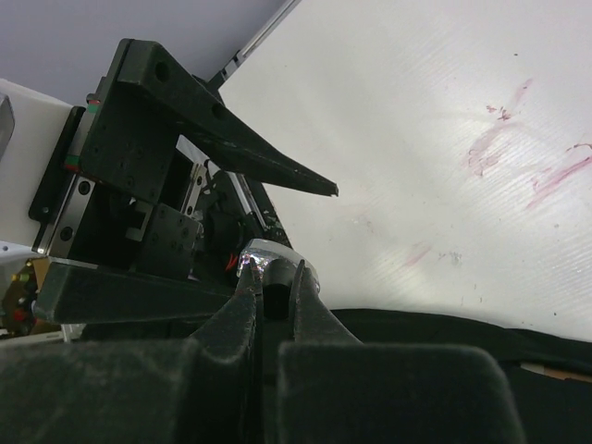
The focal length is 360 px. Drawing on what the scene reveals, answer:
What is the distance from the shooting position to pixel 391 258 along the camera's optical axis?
0.409 m

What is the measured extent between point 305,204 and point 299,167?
278 mm

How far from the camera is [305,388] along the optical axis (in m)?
0.032

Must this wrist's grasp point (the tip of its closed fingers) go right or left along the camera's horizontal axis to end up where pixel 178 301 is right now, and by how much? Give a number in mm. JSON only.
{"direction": "left", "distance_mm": 51}

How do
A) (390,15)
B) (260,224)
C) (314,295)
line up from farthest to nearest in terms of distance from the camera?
(260,224) > (390,15) > (314,295)

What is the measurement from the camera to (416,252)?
1.293 feet

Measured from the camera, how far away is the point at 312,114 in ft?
1.587

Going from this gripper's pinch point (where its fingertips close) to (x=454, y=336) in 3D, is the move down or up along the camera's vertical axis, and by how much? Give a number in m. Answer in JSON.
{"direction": "down", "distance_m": 0.086}

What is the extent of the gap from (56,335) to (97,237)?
204.2 centimetres

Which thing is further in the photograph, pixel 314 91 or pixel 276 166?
pixel 314 91

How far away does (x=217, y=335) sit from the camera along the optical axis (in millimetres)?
79

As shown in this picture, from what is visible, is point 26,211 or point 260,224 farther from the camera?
point 260,224

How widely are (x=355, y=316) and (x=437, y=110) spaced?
0.242m

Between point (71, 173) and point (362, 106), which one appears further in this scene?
point (362, 106)

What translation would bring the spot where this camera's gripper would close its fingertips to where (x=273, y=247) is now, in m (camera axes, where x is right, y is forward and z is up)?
(-0.006, 0.031, 0.008)

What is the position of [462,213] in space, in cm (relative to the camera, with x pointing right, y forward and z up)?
(16.9, 37.1, 1.1)

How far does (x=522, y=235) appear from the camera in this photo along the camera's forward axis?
0.341m

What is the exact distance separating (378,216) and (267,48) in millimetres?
311

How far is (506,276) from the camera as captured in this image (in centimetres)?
34.5

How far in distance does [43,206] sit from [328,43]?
43.4 centimetres

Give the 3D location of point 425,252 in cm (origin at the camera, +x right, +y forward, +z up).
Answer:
(13.6, 38.9, -3.0)

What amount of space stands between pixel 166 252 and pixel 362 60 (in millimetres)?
374

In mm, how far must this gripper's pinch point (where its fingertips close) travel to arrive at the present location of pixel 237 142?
72

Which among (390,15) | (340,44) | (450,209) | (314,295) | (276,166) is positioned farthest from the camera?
(340,44)

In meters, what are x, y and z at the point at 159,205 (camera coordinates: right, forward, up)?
(-0.068, 0.176, 0.009)

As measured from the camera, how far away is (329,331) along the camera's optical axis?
8.1cm

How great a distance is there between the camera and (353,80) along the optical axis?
45.4 cm
